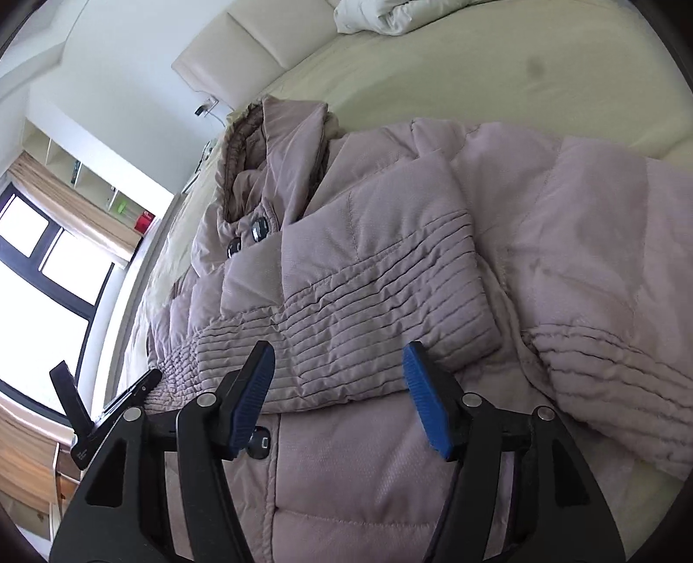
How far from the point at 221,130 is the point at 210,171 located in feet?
3.372

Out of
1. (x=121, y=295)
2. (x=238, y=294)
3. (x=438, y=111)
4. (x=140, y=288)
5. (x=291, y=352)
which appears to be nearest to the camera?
(x=291, y=352)

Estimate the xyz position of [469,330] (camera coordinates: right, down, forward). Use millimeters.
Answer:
(49, 20, 98)

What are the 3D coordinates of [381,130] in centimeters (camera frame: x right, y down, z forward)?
(3.0, -12.4, 19.7)

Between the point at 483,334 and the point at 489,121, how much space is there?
0.186 metres

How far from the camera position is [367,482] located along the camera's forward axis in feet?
0.317

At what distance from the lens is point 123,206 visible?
155.5 centimetres

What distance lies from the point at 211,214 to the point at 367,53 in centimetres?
57.8

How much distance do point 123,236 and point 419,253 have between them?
2400mm

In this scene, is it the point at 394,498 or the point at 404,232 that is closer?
the point at 394,498

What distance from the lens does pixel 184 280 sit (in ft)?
1.058

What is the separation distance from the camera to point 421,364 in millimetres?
92

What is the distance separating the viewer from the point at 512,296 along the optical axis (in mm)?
94

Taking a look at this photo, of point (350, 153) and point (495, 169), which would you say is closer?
point (495, 169)

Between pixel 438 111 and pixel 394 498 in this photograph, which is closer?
pixel 394 498

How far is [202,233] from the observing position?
29.3cm

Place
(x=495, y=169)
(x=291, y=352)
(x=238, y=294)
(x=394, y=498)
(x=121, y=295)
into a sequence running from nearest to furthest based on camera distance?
(x=394, y=498)
(x=495, y=169)
(x=291, y=352)
(x=238, y=294)
(x=121, y=295)

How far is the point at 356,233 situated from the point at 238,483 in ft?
0.601

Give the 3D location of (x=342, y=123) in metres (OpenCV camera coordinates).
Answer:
(-0.004, -0.219, 0.328)

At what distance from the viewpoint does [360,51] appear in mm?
557

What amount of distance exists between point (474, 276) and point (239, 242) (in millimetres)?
231

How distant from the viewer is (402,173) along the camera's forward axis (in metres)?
0.145

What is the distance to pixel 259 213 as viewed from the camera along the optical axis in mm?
241
